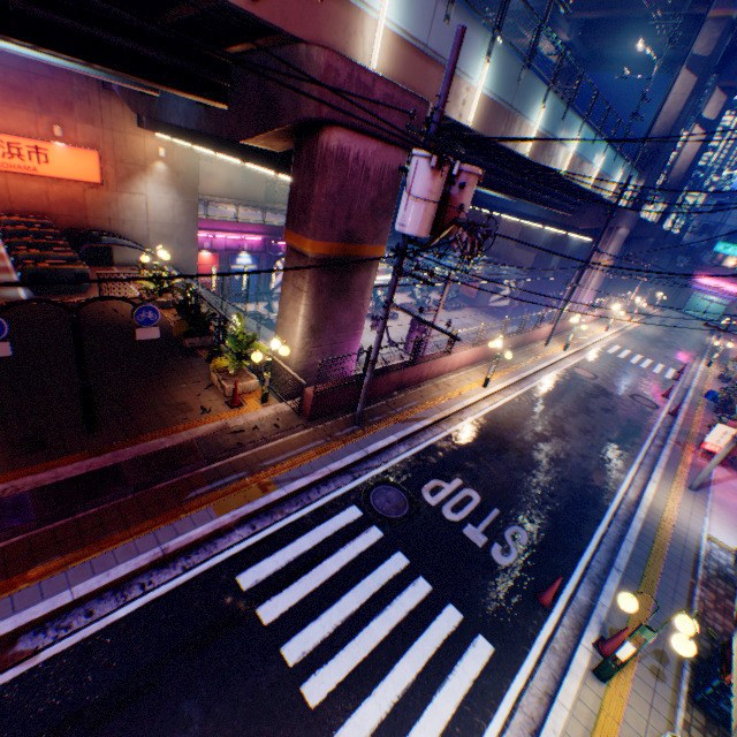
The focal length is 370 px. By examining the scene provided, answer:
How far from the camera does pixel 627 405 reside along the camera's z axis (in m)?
18.9

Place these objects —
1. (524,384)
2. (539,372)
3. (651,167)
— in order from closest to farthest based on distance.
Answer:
(524,384) < (539,372) < (651,167)

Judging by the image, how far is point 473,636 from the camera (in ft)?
23.6

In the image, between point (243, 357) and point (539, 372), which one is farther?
point (539, 372)

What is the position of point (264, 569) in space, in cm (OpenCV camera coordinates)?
(-209, 403, 739)

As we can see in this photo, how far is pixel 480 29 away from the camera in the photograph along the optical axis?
11609 millimetres

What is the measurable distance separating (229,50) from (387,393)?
11234mm

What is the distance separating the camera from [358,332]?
1362cm

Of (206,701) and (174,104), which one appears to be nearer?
(206,701)

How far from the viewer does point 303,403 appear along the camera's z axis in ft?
37.3

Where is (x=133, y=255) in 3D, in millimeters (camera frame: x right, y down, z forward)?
(-11952, -5757, 18703)

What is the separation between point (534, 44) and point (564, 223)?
2331 cm

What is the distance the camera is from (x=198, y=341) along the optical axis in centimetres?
1330

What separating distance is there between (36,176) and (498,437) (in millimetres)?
24519

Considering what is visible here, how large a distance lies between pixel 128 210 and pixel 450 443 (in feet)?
72.9

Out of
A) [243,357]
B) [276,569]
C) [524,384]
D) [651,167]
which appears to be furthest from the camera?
[651,167]

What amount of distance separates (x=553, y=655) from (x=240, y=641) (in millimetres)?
5942

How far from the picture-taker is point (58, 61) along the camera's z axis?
11828mm

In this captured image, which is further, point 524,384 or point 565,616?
point 524,384

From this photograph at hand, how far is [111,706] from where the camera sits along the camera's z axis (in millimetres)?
5215

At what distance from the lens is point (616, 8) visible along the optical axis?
98.9 ft

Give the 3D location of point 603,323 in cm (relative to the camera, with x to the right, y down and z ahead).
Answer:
(2185, -422, 3419)

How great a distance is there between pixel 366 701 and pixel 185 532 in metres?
4.47
